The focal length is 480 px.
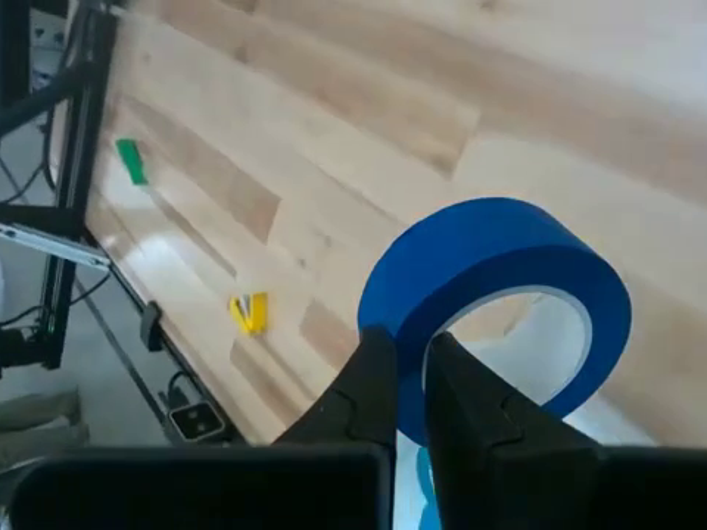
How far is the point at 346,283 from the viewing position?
14.81 inches

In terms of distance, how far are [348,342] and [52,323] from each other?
2.158 feet

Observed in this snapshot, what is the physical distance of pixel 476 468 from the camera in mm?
62

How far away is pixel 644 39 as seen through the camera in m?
0.234

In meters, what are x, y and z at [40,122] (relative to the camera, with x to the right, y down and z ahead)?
(-0.512, -0.233, 0.790)

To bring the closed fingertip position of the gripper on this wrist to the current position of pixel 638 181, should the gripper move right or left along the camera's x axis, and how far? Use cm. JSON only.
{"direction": "right", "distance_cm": 13.1}

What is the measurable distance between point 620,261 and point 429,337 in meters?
0.187

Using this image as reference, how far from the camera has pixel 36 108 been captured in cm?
62.2

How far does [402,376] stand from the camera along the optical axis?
0.264 ft

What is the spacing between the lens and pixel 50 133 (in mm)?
775

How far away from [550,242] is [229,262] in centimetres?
41.4

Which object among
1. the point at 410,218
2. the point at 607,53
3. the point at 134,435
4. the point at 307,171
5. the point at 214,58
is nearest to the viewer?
the point at 607,53

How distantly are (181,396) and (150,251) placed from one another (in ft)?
0.619

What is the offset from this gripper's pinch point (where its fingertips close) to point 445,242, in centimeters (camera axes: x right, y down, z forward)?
(0.8, -2.4, 0.0)

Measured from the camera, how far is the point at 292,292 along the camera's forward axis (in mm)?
419

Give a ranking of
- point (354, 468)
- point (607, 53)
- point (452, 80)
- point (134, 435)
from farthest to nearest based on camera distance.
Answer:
point (134, 435) > point (452, 80) > point (607, 53) > point (354, 468)

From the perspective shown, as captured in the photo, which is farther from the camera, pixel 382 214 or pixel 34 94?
pixel 34 94

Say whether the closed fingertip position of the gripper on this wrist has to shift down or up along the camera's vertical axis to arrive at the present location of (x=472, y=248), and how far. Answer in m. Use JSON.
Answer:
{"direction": "up", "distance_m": 0.023}

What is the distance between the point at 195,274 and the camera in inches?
20.66

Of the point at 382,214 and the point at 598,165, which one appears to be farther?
the point at 382,214

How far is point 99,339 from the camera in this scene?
284.6 centimetres

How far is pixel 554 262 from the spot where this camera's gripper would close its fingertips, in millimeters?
38

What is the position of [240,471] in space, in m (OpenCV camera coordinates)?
(-0.008, 0.015, 0.036)

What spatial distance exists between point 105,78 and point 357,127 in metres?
0.471

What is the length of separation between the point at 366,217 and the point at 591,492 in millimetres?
327

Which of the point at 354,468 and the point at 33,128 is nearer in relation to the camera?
the point at 354,468

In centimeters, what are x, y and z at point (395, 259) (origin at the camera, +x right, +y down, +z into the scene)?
(1.0, -0.1, 11.4)
